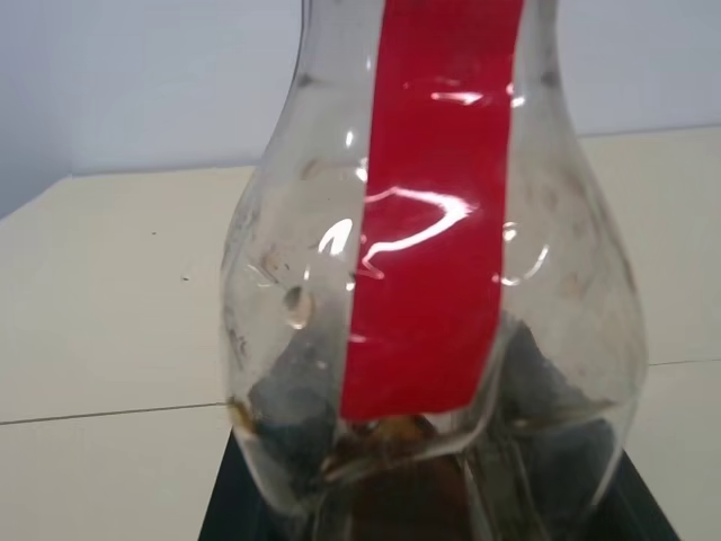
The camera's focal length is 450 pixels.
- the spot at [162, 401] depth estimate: 214 mm
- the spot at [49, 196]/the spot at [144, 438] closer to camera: The spot at [144, 438]
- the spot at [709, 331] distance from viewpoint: 224 mm
